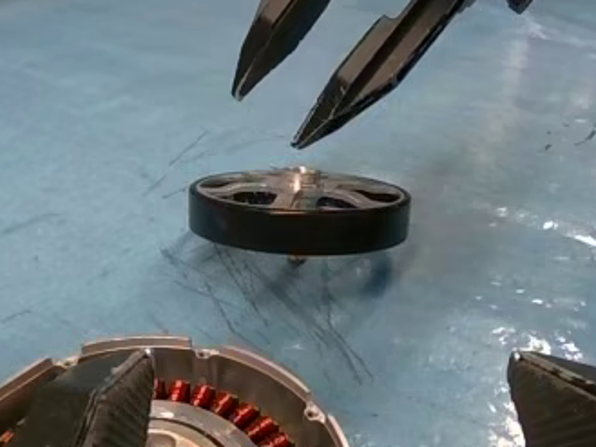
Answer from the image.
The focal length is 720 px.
Measured point to point, the surface at (158, 256) and the surface at (24, 274) are 2.0 inches apart.
The surface at (15, 120) appears at a camera distance of 15.3 inches.
As for the surface at (591, 169) and the surface at (24, 274), the farther away is the surface at (591, 169).
Between the surface at (511, 201) and the surface at (399, 281), the object deeper in the scene is the surface at (511, 201).
The direct distance between the surface at (511, 201) and the surface at (591, 169) works out to 2.5 inches.
